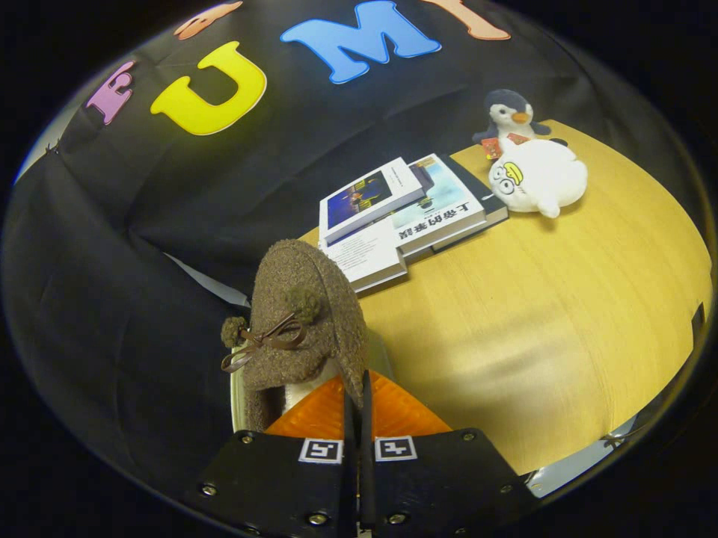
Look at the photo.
Distance of pixel (188, 356) from camera < 40 centimeters? Write 1 for yes and 0 for no.
0
Can you tell me which is farther away, pixel (346, 193) or pixel (500, 335)? Reply in plain English.
pixel (346, 193)
how far away is pixel (306, 228) from pixel (340, 162)
Roughly is fine. Reply in plain English.
Close to 29 centimeters.
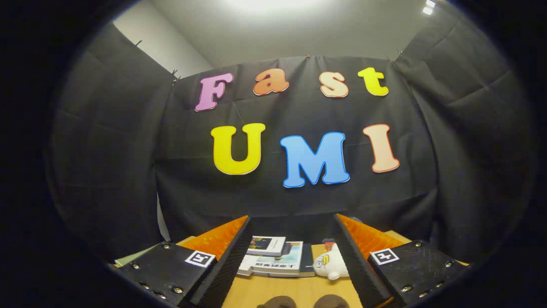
Distance of pixel (165, 131) from camera < 79 centimeters? Write 1 for yes and 0 for no.
0
Can you tell me which is farther away, pixel (318, 50) or pixel (287, 127)? Reply in plain English.
pixel (318, 50)
how far away is pixel (165, 131) from pixel (325, 191)
Roughly is fine. Reply in plain English.
Close to 118 centimeters.
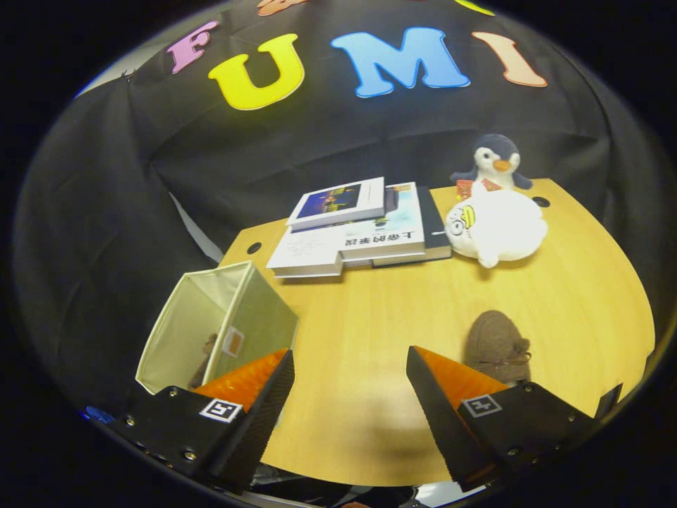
Distance of pixel (431, 183) from camera < 120 centimeters? Write 1 for yes and 0 for no.
1
Can you tell me which is farther away, pixel (308, 418) or pixel (278, 240)? Reply in plain English.
pixel (278, 240)
how far away is pixel (431, 183) from pixel (278, 240)
Roughly is fine. Reply in plain English.
Close to 54 centimeters.
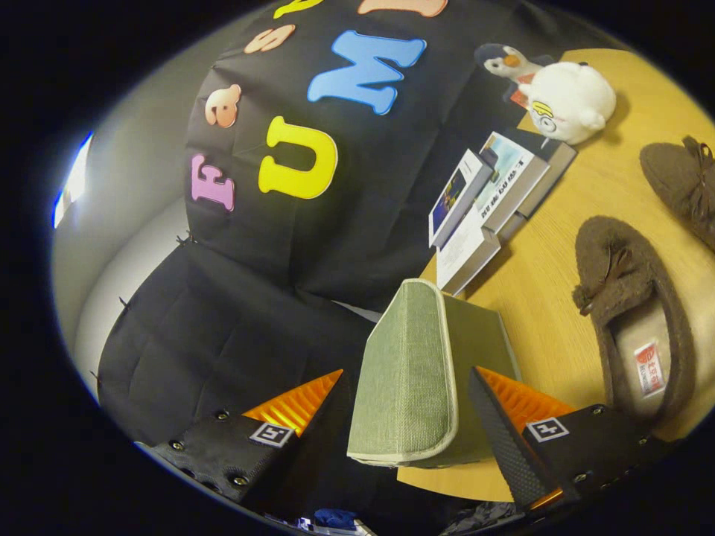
Distance of pixel (278, 316) from camera < 240 centimeters? Write 1 for yes and 0 for no.
1
Can you tell me which is farther away, pixel (367, 303) or pixel (480, 346)? Reply in plain English.
pixel (367, 303)
how far away is pixel (360, 305) from pixel (278, 316)
Roughly is fine. Reply in plain English.
Close to 41 centimeters.
